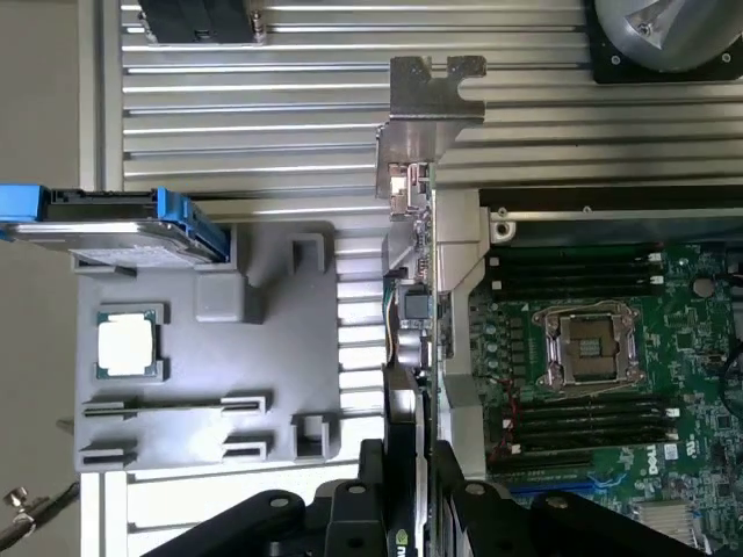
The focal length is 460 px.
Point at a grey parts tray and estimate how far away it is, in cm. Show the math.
Location: (238, 385)
Edges: (77, 351), (337, 341)
Size in pixels = sqrt((337 - 77)^2 + (351 - 341)^2) = 260 px
Real size: about 21.5 cm
Distance from the camera = focal length * real size / size in pixels = 460 * 21.5 / 260 = 38.0 cm
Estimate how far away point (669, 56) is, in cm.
43.7
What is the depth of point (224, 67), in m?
0.42
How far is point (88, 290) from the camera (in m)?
0.38
